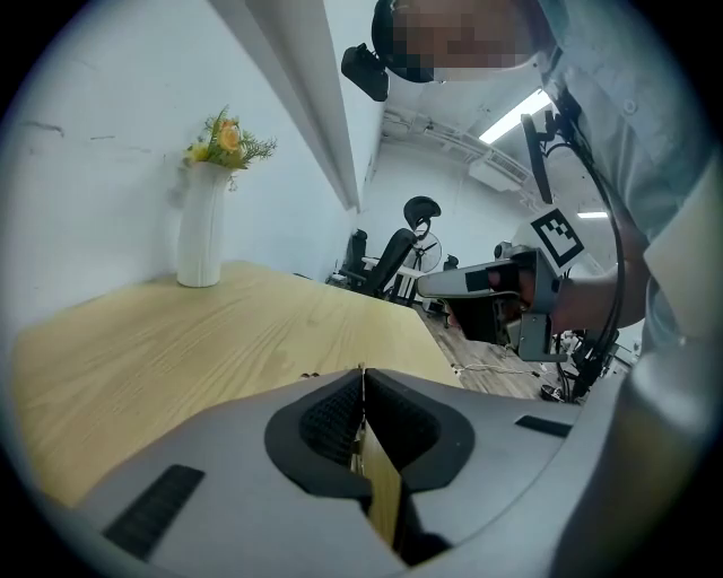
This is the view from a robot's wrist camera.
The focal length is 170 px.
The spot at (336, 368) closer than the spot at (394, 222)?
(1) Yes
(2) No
1

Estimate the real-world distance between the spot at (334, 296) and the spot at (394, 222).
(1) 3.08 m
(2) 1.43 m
1

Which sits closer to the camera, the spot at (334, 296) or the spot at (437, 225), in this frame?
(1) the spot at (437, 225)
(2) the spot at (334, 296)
2

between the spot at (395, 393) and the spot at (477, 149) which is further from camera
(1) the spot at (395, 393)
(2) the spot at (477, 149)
2

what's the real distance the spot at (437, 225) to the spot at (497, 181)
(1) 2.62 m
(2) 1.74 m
2

